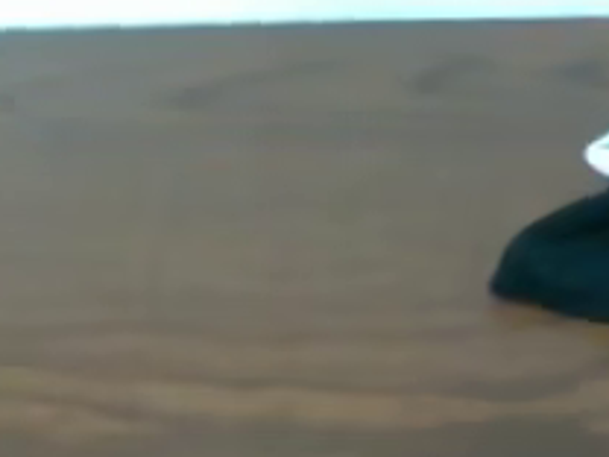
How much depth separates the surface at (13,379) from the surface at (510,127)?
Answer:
12 cm
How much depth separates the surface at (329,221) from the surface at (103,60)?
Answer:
16 cm
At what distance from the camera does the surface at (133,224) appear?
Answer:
44 cm
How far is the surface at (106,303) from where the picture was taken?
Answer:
40 cm
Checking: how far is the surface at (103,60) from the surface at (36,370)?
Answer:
27 cm
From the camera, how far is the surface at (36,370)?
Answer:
37 cm
